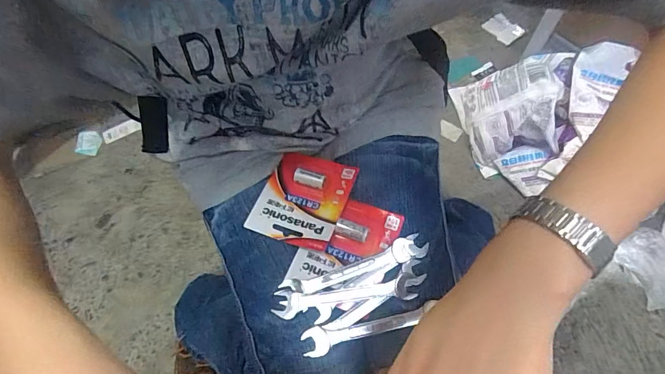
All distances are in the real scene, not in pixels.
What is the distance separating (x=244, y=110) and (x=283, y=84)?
2.49 inches

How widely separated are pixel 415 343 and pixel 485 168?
0.73m

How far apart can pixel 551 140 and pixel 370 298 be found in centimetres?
57.2

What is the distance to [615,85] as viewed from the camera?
756 millimetres

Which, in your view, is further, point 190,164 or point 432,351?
point 190,164

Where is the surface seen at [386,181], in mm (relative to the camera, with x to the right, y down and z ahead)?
(60, -6, 448)

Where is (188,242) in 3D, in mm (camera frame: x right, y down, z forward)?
(-309, 119, 868)

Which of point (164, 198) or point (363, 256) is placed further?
point (164, 198)

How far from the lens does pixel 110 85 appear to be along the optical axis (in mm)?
343

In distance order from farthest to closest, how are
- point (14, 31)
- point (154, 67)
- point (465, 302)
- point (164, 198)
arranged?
point (164, 198), point (154, 67), point (14, 31), point (465, 302)

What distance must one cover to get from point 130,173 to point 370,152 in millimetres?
714

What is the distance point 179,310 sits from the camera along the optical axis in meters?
0.67

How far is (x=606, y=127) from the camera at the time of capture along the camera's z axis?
0.24m

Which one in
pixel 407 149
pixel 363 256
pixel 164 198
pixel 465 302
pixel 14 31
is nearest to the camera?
pixel 465 302

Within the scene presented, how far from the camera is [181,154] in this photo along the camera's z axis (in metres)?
0.47

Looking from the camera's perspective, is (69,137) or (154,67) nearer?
(154,67)

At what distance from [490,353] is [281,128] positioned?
0.32 metres

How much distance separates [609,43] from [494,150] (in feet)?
0.91

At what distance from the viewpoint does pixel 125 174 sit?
957 millimetres

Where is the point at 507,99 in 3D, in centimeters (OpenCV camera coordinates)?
(35.8, -17.9, 82.5)

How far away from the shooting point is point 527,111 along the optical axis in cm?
78.5

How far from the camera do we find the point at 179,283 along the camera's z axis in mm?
839

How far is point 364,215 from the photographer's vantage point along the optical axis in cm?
43.6
